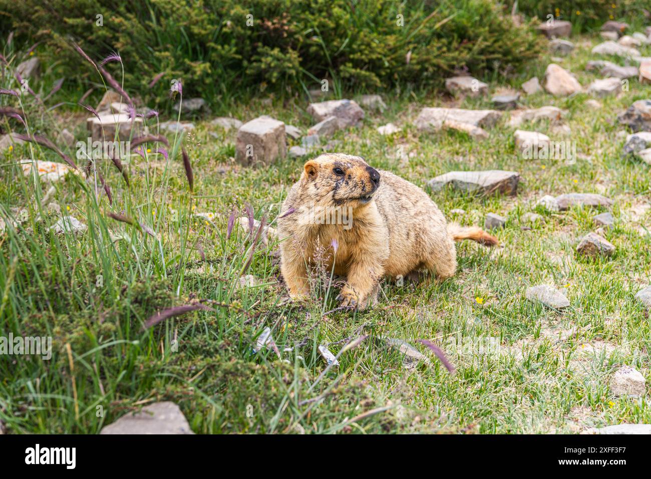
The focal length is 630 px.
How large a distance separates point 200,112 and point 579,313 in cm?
545

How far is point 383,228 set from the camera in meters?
4.71

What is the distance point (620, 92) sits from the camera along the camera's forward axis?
918 centimetres

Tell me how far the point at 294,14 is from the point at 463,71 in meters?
2.63

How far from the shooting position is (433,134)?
784 cm

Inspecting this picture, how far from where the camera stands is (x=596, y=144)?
305 inches

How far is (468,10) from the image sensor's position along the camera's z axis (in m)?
9.48

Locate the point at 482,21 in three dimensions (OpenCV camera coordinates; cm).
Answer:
(235, -325, 939)

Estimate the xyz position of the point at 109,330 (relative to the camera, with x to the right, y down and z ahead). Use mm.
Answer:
(-993, 419, 2895)

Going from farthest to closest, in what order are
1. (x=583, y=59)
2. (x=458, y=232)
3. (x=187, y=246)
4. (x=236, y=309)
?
1. (x=583, y=59)
2. (x=458, y=232)
3. (x=187, y=246)
4. (x=236, y=309)

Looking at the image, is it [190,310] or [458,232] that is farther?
[458,232]

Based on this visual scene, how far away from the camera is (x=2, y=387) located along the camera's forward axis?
2.80 meters

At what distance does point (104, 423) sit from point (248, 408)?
0.64 m

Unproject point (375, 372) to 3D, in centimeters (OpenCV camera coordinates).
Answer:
(31, 81, 385)

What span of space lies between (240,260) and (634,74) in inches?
324

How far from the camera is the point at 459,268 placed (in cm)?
545

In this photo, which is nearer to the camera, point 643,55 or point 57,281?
point 57,281

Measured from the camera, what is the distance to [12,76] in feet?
22.9

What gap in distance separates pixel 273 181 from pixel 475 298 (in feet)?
8.83

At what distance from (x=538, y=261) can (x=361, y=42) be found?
4.25 meters

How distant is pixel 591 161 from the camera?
24.1 feet

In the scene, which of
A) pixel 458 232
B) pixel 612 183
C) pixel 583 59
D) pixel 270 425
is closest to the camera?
pixel 270 425

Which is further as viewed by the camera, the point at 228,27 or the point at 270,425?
the point at 228,27
